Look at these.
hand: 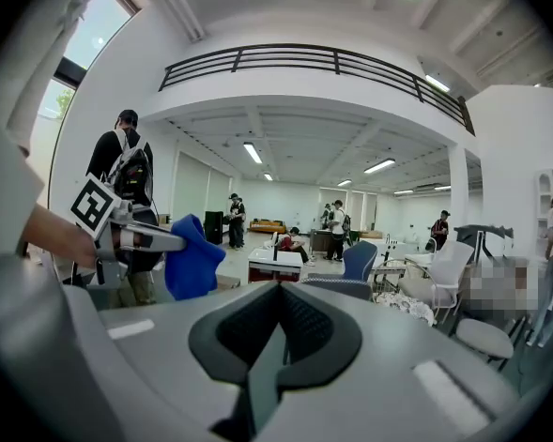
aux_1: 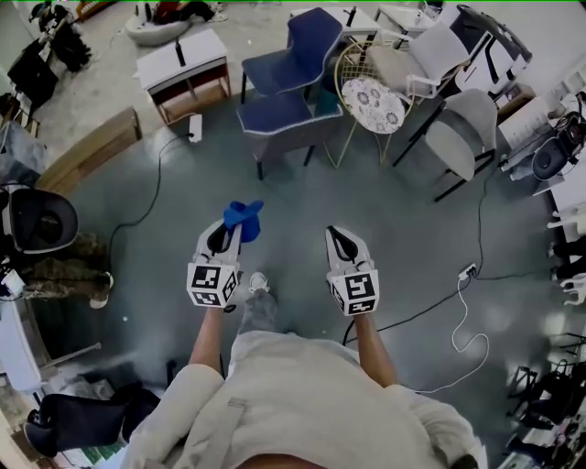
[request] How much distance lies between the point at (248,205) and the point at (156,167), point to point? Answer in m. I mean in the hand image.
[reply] 3.10 m
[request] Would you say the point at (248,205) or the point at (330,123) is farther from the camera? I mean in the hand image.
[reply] the point at (248,205)
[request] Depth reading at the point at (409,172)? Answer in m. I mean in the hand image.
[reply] 3.26 m
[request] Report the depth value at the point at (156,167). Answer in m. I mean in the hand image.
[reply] 2.26 m
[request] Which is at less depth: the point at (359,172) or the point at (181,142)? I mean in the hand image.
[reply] the point at (181,142)
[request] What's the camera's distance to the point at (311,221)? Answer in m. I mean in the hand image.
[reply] 4.81 m
